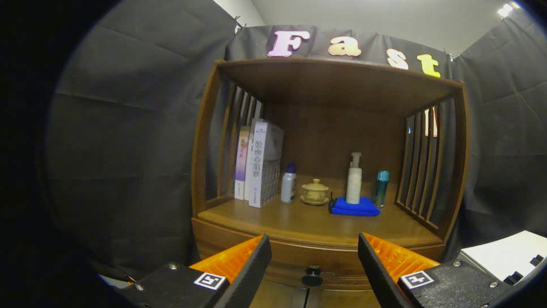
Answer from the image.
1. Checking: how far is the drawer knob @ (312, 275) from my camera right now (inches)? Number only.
10
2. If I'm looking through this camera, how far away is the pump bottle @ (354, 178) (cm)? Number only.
52
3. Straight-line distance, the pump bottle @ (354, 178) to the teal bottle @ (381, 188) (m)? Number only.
0.09
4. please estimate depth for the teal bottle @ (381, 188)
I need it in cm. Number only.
48
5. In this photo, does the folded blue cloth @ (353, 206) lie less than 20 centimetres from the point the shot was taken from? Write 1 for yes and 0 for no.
0
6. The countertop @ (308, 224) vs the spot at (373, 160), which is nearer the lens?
countertop @ (308, 224)
